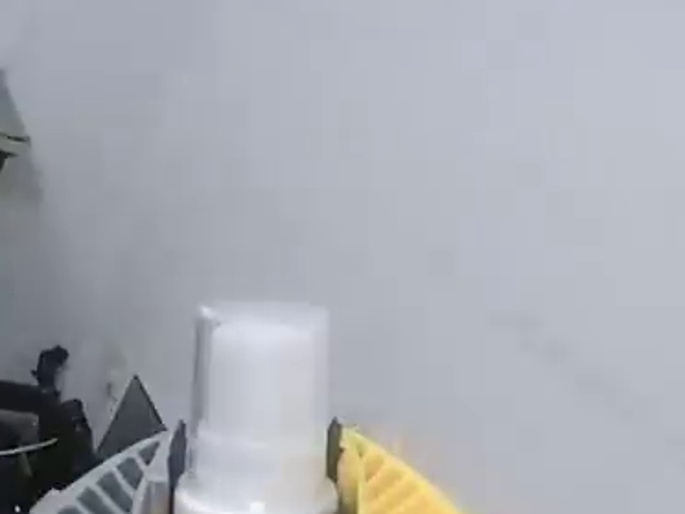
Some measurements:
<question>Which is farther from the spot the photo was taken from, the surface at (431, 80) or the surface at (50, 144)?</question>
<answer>The surface at (50, 144).</answer>
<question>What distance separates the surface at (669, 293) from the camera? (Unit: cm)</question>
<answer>78.6 centimeters.</answer>
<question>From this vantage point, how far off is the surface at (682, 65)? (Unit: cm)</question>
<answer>80.2 centimeters.</answer>
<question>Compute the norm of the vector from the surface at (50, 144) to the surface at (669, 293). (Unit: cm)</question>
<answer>144.3 centimeters.</answer>
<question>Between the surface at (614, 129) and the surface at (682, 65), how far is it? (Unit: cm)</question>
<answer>8.4 centimeters.</answer>
